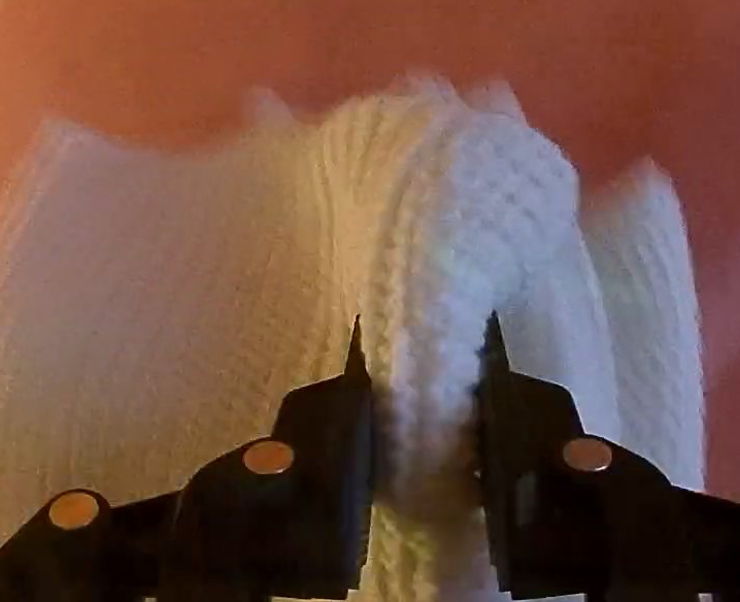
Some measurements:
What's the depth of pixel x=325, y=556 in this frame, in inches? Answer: Maybe 2.9in.
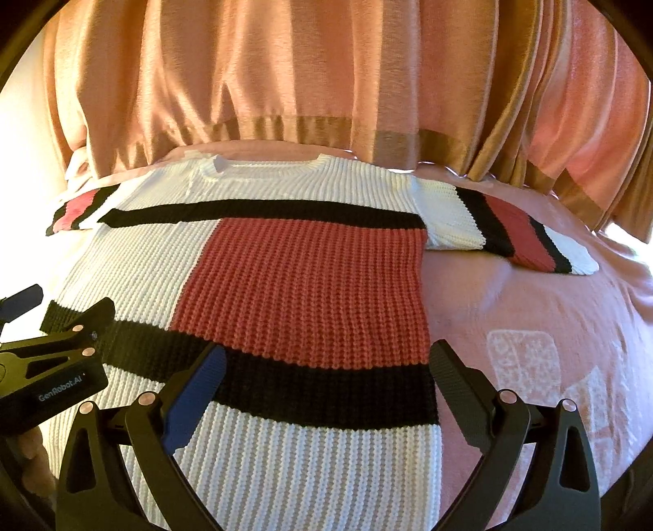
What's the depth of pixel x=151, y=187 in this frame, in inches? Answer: Maybe 12.7in.
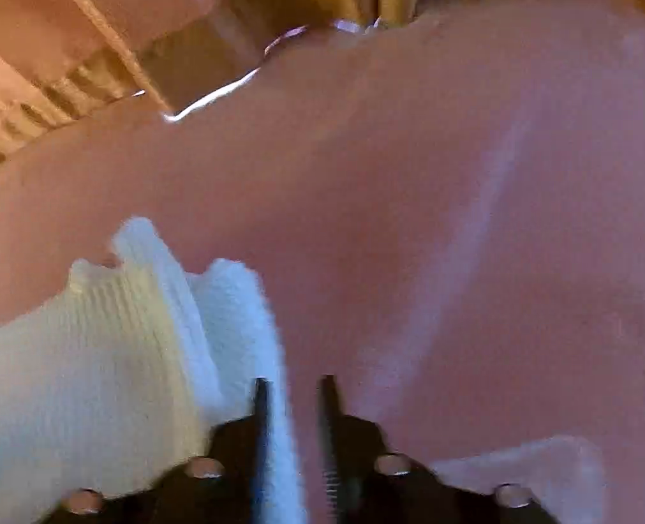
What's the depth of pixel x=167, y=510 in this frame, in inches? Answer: Maybe 2.4in.
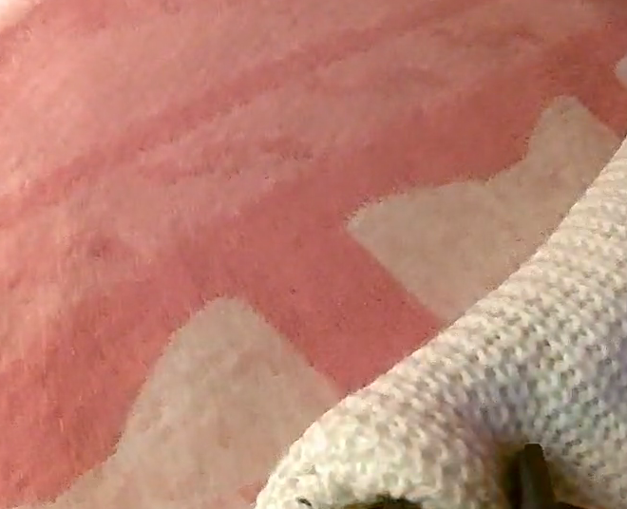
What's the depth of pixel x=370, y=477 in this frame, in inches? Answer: Maybe 3.8in.
